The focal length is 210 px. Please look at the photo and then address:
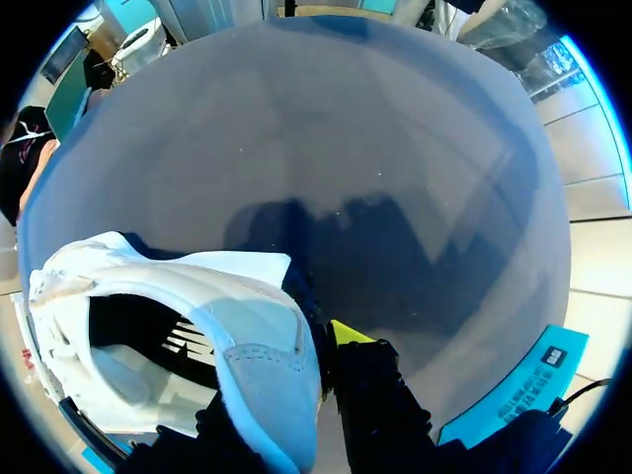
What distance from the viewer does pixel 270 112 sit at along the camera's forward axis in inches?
6.21

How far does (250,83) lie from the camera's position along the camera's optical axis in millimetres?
156

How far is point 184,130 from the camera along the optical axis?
15.0cm

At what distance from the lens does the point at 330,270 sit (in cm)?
16.0

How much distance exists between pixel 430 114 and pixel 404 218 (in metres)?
0.13

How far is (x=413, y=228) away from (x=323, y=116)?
127mm

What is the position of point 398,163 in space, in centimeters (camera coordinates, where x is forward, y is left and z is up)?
(16.8, -7.6, 7.0)

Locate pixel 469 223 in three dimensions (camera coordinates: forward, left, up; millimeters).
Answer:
(175, -163, 19)

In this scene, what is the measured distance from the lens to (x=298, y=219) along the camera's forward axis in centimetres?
15.9

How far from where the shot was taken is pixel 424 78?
0.575 ft

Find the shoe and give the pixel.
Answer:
(148, 296)

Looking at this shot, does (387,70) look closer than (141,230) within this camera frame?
No

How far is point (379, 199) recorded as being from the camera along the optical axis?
0.543 ft

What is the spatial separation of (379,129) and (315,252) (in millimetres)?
127

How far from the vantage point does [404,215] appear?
16.7 cm

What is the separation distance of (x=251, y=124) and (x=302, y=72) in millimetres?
82
